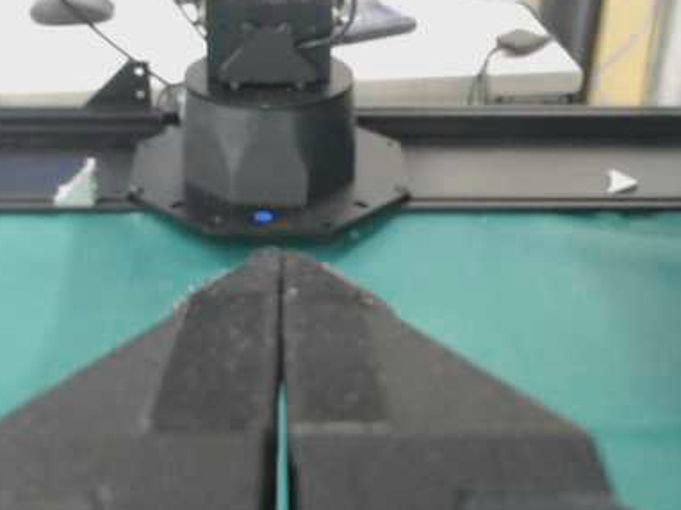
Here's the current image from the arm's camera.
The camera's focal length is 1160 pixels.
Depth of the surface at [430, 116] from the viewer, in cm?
Looks like 93.2 cm.
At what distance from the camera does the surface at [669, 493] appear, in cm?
Estimated at 57.3 cm.
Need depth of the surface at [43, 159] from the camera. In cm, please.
Estimated at 87.7 cm.
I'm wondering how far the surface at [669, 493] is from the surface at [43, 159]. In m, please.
Around 0.527 m, point to point.
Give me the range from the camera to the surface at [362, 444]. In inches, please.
I'd say 3.7 in.
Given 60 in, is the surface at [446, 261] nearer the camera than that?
Yes
